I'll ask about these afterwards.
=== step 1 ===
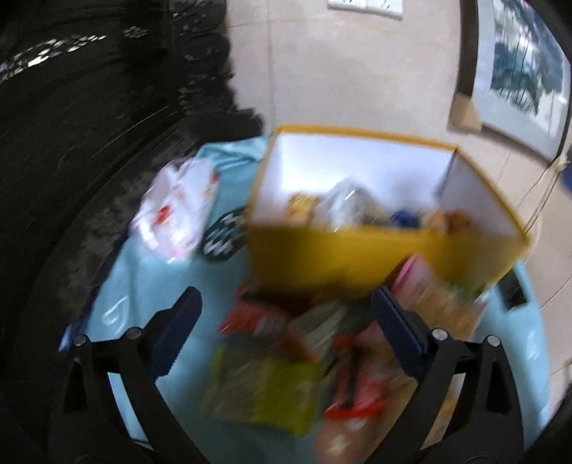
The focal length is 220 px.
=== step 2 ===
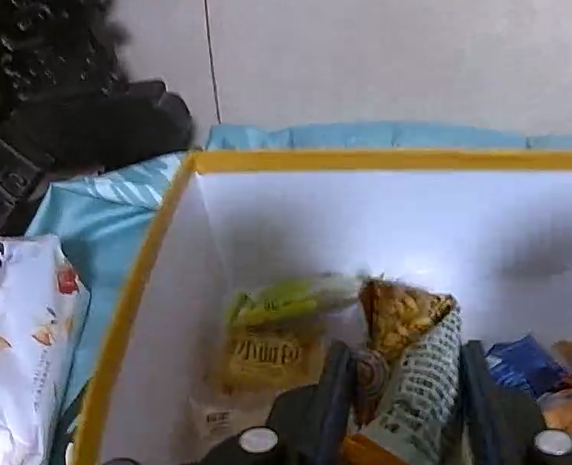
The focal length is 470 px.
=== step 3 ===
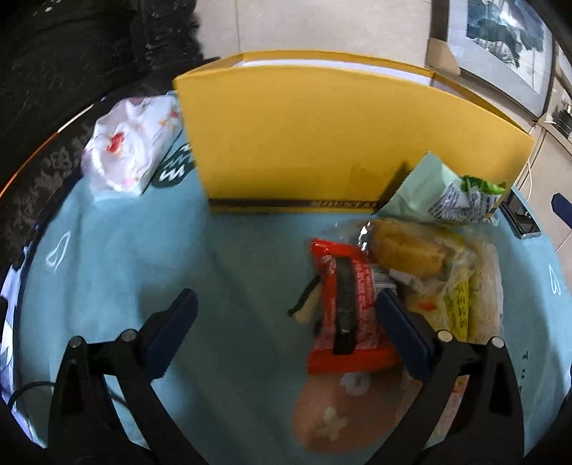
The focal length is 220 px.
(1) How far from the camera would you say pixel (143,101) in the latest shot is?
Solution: roughly 24.4cm
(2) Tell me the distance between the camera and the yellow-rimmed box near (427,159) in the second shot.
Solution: roughly 26.7cm
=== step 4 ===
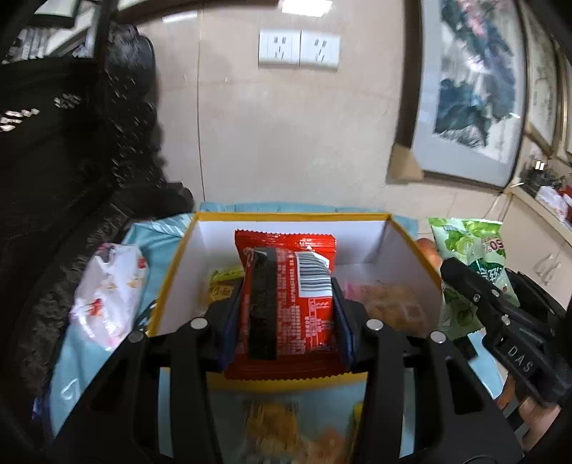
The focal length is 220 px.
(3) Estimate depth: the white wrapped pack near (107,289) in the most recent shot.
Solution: roughly 23.4cm
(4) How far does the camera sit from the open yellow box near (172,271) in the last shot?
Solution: roughly 21.9cm
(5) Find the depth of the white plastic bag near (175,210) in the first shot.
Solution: roughly 27.1cm
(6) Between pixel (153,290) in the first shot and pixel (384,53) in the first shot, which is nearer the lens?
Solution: pixel (153,290) in the first shot
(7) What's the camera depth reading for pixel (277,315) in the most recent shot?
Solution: roughly 9.2cm
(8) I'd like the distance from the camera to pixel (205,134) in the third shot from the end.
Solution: roughly 51.0cm
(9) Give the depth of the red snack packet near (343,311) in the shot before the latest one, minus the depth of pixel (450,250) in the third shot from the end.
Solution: -20.2cm
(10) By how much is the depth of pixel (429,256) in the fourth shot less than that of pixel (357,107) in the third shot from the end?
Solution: 12.7cm
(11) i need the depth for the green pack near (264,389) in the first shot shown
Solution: roughly 15.5cm
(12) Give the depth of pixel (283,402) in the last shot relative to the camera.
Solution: roughly 19.9cm
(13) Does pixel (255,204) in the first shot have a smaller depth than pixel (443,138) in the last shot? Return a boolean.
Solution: true
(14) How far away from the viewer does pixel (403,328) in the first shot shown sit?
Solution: roughly 7.3cm
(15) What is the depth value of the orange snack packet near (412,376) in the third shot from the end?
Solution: roughly 9.8cm
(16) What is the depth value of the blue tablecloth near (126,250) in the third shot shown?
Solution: roughly 16.4cm
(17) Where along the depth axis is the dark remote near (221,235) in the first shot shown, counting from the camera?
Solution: roughly 31.4cm
